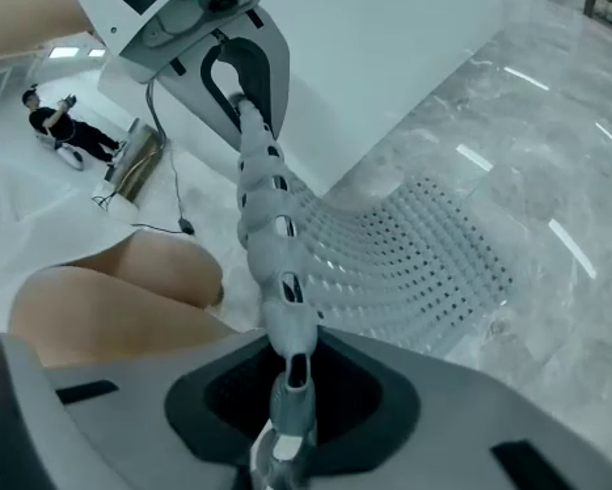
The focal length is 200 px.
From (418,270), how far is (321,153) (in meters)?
0.372

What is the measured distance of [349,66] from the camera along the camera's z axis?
0.343m

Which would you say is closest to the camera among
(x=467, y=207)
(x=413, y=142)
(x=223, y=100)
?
(x=223, y=100)

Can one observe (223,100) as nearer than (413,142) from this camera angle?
Yes

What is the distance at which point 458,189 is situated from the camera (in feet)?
1.372

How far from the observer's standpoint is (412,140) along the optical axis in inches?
20.05

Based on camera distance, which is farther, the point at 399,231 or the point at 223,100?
the point at 399,231

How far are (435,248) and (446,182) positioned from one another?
190 millimetres

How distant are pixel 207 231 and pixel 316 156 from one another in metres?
0.593

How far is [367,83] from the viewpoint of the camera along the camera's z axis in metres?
0.396

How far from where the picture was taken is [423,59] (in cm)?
40.2

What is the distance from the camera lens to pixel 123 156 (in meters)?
1.878

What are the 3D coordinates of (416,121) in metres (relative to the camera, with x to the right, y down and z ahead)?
(0.358, -0.390, 0.519)

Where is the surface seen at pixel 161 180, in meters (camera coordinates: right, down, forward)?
(-1.209, -0.527, 1.377)

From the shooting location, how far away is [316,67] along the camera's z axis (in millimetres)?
318

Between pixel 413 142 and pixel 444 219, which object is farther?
pixel 413 142

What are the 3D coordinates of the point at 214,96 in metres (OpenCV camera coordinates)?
(-0.068, -0.109, 0.115)

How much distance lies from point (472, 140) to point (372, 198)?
0.344m

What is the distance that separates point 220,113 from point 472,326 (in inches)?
20.90

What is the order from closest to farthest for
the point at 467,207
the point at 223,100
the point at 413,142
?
the point at 223,100 < the point at 467,207 < the point at 413,142

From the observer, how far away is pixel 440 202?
0.421 meters

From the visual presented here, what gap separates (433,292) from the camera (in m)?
0.342

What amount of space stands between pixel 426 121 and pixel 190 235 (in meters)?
1.051
